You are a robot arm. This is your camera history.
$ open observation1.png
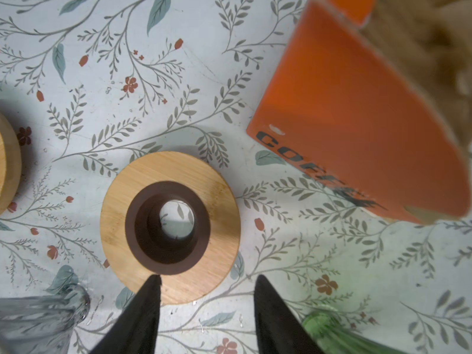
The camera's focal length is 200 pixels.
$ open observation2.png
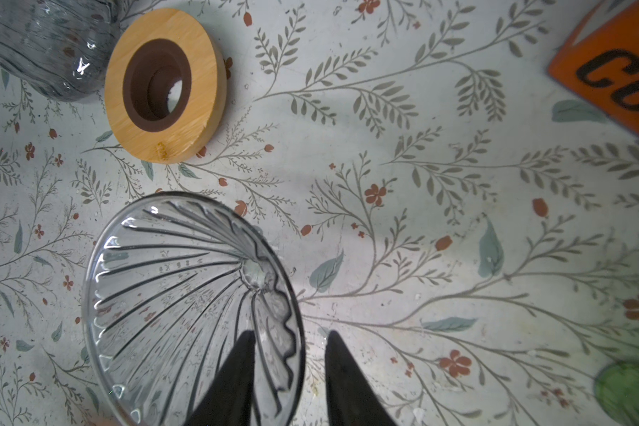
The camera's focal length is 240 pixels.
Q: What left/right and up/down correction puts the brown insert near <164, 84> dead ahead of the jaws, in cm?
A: 9.7cm to the left and 8.4cm up in the gripper frame.
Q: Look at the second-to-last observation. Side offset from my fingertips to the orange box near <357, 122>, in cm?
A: Approximately 4.9cm to the right.
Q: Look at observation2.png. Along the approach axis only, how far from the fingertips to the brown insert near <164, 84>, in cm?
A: I'd say 15.1cm.
